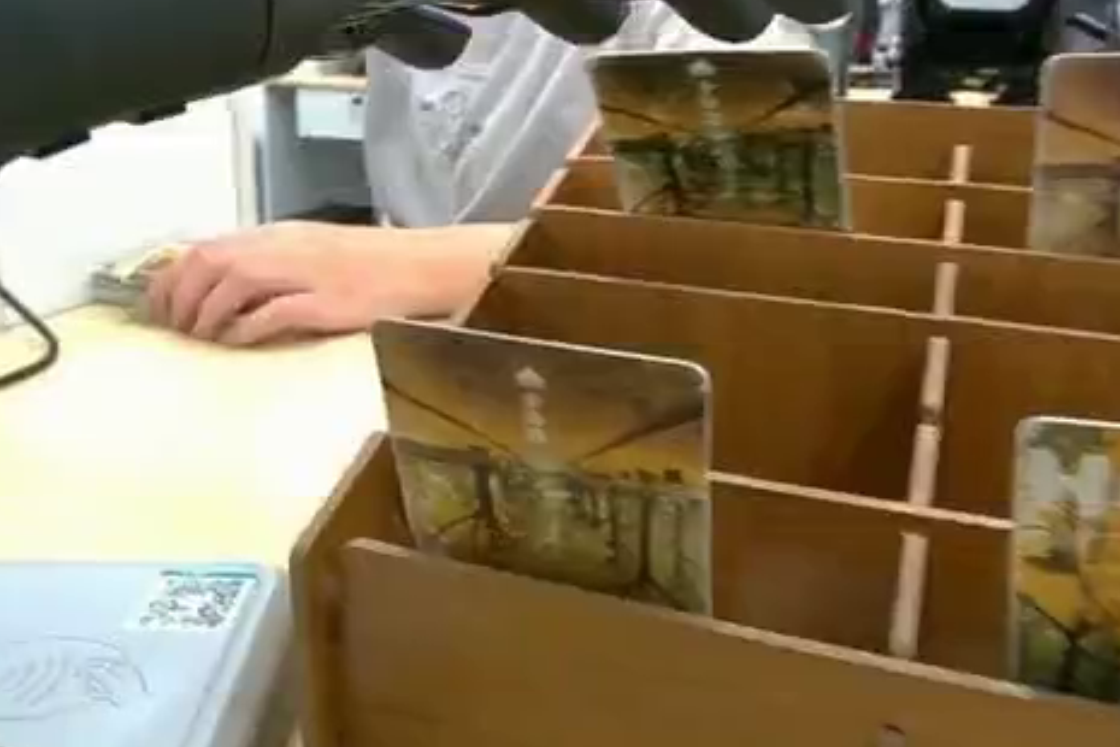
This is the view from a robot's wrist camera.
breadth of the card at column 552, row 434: 5.4 centimeters.
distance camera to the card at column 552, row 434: 16.4 centimeters.
